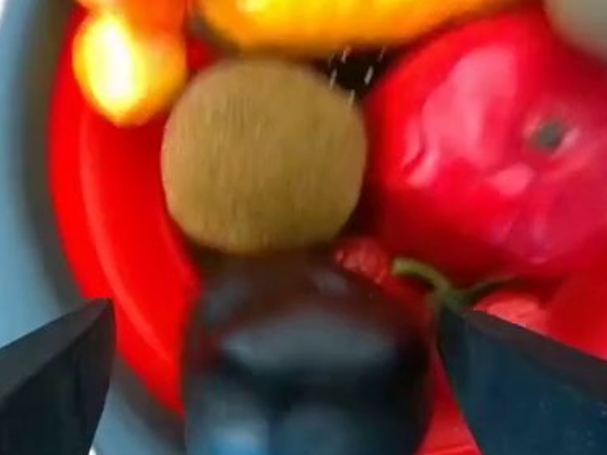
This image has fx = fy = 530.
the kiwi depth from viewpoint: 0.127m
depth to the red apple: 0.122m
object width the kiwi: 0.053m
